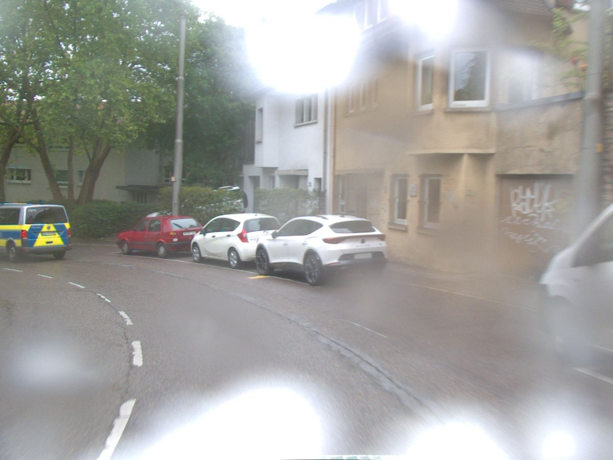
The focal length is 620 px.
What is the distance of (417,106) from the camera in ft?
51.8

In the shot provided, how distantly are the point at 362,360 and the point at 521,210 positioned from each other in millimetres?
8145

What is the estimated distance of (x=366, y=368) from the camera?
21.0 ft

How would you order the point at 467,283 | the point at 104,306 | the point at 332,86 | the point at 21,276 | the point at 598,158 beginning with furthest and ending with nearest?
the point at 332,86 > the point at 21,276 > the point at 467,283 > the point at 104,306 > the point at 598,158

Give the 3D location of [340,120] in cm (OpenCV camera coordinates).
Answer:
(118, -362, 2141)

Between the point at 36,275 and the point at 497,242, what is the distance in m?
12.7

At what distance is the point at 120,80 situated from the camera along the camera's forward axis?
2549cm

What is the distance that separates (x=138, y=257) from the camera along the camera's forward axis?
888 inches

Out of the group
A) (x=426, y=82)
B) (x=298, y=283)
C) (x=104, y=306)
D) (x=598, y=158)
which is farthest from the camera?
(x=426, y=82)

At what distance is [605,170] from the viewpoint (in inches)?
442

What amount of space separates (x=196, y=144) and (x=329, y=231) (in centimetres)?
2505

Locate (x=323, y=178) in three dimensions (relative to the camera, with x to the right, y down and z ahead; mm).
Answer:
(629, -1799, 22557)

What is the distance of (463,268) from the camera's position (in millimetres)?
14638

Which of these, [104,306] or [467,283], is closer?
[104,306]

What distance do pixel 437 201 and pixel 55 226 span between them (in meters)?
13.2

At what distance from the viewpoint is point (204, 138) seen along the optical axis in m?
34.9

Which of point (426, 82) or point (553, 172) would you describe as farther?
point (426, 82)

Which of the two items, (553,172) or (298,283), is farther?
(298,283)

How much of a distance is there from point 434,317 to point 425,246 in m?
6.99

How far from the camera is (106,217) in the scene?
31.7m

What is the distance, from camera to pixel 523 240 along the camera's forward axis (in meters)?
13.6

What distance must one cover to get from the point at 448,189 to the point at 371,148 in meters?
4.47

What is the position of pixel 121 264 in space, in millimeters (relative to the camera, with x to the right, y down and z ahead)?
(-6081, 1077, 20556)
